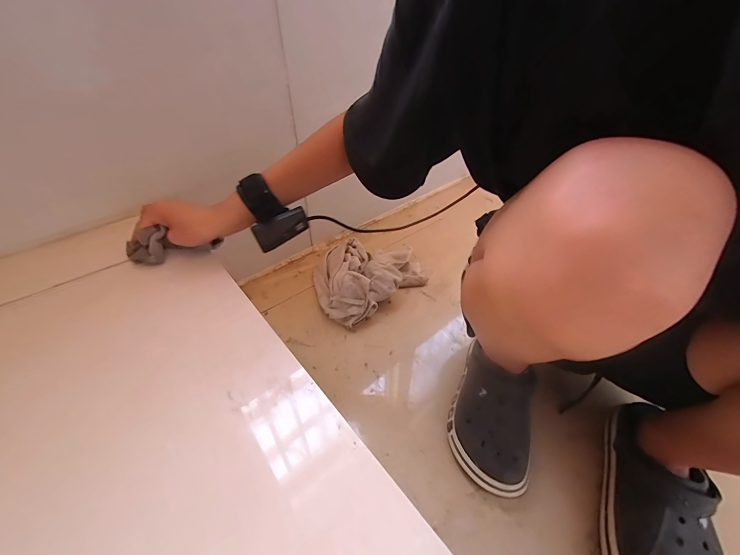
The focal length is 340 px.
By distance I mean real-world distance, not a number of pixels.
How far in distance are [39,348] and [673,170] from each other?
1.903 ft

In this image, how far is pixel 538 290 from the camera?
17.9cm

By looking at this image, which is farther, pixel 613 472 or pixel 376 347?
pixel 376 347

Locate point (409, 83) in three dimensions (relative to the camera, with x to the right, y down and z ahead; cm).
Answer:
(3.0, -14.6, 25.3)

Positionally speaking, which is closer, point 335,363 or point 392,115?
point 392,115

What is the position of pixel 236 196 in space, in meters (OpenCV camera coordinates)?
(-0.162, -0.098, 0.411)

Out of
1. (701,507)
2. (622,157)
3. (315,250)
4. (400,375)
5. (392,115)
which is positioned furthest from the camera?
(315,250)

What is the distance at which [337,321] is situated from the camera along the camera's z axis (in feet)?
2.178

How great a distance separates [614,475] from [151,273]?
25.34 inches

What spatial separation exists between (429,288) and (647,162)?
59.0 cm

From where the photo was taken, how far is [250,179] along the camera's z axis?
16.46 inches

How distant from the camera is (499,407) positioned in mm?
459

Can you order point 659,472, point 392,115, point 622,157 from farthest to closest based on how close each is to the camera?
1. point 659,472
2. point 392,115
3. point 622,157

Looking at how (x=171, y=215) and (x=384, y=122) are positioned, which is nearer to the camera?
(x=384, y=122)

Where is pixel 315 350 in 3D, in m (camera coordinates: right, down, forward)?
(-0.099, 0.132, 0.614)

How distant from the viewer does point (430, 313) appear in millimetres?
681

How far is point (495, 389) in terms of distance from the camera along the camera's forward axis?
1.571 feet

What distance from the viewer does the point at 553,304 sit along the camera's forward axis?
0.174 m

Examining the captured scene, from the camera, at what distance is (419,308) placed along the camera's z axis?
2.293ft

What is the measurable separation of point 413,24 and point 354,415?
1.594 feet

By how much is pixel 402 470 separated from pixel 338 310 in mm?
295

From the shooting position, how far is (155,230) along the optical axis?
1.451 feet

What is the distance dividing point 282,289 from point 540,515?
58.5 cm
